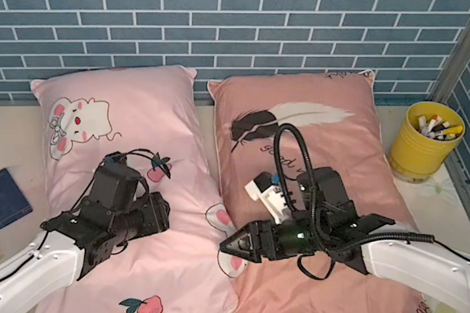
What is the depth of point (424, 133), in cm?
99.7
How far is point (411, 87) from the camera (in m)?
1.244
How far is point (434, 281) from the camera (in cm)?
55.7
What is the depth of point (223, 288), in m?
0.844
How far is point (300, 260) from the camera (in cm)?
78.2
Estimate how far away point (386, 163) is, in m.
1.076
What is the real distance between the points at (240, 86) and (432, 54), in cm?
46.3
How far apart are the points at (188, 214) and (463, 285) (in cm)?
48.1
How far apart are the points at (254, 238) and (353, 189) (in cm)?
31.2
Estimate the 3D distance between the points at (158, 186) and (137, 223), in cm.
16.6
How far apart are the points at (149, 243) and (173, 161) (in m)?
0.197
